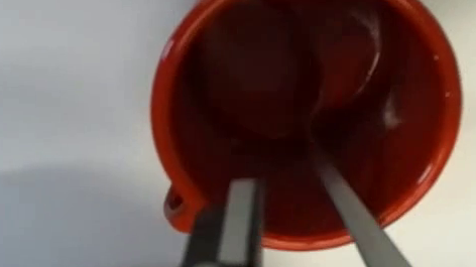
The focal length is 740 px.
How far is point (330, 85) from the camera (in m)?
0.298
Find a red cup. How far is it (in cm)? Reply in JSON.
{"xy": [309, 56], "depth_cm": 29.3}
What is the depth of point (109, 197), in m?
0.321
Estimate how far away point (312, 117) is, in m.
0.301
